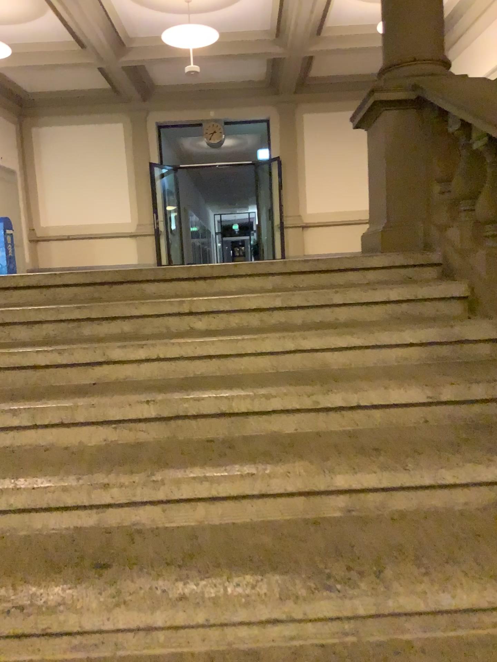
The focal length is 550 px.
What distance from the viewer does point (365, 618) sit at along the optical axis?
1280mm

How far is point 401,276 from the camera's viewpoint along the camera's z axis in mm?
2760

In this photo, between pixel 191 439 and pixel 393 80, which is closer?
pixel 191 439

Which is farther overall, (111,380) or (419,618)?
(111,380)

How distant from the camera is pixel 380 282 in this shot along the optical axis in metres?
2.74

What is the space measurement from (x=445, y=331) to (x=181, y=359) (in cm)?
111

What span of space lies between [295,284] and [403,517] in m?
1.42

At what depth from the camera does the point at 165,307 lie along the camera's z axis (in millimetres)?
2564

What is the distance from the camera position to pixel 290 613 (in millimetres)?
1260

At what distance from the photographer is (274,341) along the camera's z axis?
7.64ft

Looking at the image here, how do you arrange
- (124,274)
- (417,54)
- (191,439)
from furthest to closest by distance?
(417,54), (124,274), (191,439)

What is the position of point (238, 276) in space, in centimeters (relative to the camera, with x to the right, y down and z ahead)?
(-5, -24, 284)

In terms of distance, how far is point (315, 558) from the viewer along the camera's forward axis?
1.40 meters

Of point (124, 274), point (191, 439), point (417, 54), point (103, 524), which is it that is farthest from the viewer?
point (417, 54)

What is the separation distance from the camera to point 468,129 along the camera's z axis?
2715 millimetres

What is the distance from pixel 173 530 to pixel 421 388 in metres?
0.99

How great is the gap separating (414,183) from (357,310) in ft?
3.50

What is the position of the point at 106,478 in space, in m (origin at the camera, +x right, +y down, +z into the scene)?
(-0.42, 0.46, 1.63)

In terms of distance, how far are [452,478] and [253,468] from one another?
0.58 meters

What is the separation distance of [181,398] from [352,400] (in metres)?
0.60

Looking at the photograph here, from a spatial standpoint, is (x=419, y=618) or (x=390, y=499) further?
(x=390, y=499)

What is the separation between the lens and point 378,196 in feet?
10.9

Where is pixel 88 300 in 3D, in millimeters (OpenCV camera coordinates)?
(-789, -118, 2723)
